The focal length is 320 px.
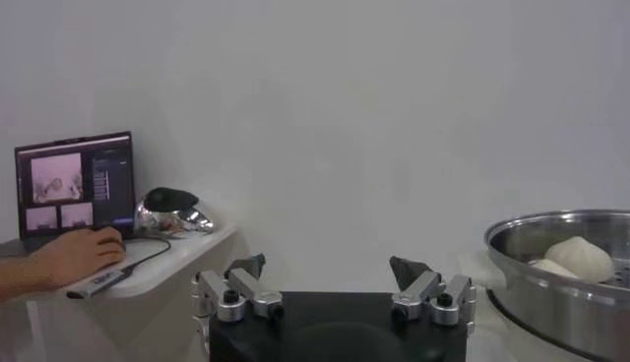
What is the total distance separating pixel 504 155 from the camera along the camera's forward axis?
26.44 inches

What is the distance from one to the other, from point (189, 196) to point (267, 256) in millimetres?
233

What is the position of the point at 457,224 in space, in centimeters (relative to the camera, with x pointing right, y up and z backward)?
(30.8, -9.2, -70.6)

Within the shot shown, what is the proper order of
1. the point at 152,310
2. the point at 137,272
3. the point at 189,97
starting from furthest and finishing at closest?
the point at 152,310
the point at 189,97
the point at 137,272

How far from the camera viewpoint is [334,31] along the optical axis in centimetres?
71.8

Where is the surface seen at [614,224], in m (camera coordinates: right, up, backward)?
(0.430, -0.061, -0.462)

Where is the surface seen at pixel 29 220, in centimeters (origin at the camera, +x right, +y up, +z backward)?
(-77.4, -10.3, -86.2)

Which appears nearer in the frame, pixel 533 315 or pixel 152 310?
pixel 533 315

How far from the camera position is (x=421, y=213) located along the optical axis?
2.354 ft

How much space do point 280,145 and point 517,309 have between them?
0.559 m

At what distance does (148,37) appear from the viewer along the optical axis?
2.635 feet

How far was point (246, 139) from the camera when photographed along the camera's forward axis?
30.54 inches

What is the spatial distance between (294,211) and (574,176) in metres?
0.590

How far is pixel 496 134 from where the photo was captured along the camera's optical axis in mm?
671

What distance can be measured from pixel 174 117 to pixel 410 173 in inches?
23.15

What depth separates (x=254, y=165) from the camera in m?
0.777

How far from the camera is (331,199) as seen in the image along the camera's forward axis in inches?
29.56

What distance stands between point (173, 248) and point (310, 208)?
0.304 meters

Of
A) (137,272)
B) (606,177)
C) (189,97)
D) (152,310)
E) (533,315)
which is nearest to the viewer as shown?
(533,315)

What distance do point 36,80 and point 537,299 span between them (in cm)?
119.6

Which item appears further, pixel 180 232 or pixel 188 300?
pixel 188 300

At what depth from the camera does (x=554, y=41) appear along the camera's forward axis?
632 mm

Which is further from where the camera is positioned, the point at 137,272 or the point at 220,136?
the point at 220,136
